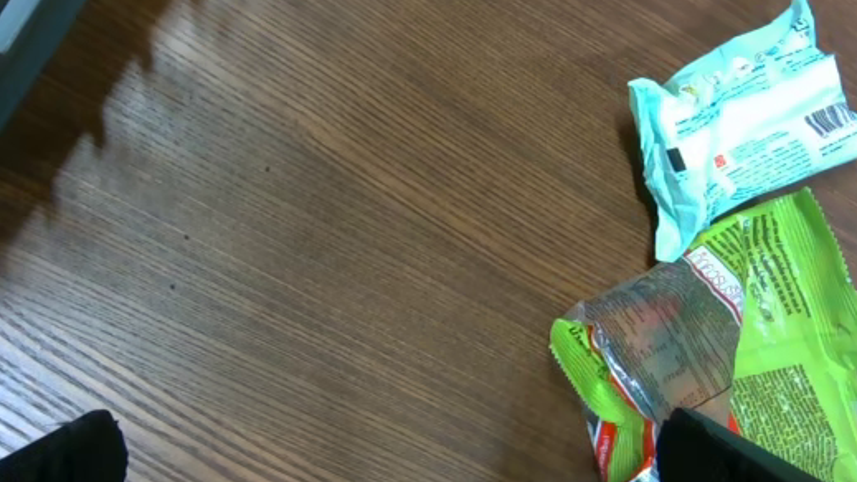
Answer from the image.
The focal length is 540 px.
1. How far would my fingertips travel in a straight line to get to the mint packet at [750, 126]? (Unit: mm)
about 224 mm
